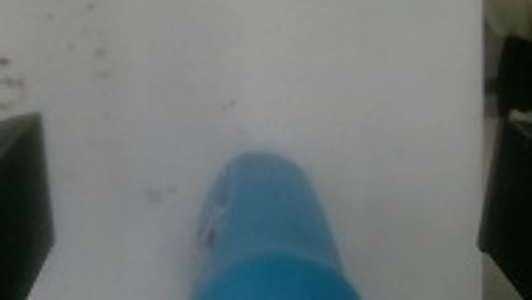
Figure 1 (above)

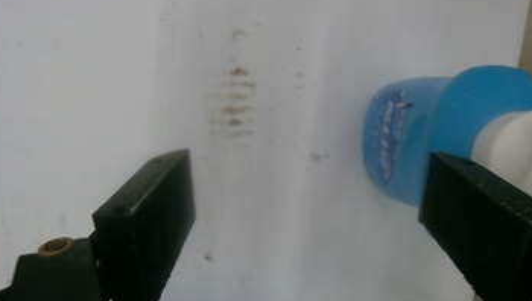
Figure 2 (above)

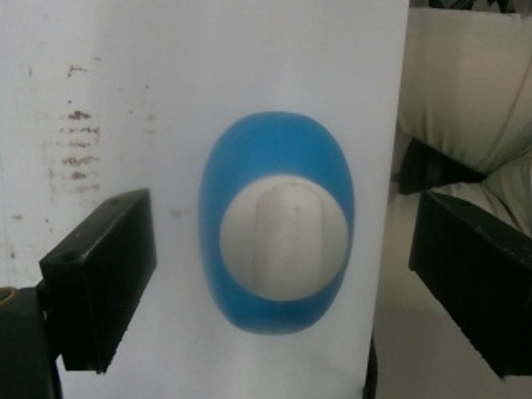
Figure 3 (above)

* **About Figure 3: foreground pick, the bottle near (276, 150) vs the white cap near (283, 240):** the white cap
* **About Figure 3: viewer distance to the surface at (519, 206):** 0.409 m
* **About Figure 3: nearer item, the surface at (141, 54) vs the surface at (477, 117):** the surface at (141, 54)
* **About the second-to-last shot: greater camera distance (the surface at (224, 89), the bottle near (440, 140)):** the surface at (224, 89)
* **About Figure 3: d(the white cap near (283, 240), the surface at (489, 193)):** 0.451 m
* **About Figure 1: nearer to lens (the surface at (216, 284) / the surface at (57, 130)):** the surface at (216, 284)
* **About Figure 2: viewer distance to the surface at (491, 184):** 0.078 m
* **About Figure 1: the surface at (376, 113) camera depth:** 0.302 m
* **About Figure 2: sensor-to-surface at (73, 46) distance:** 0.312 m
